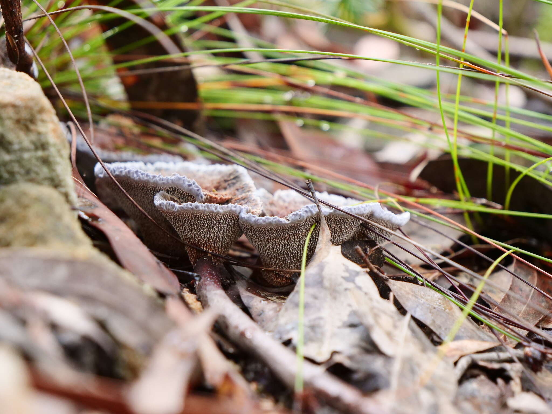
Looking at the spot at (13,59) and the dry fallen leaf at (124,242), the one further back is the spot at (13,59).
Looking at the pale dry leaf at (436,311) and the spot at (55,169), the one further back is the pale dry leaf at (436,311).
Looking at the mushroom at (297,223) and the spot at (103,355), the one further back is the mushroom at (297,223).
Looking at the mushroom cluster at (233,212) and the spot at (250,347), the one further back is the mushroom cluster at (233,212).
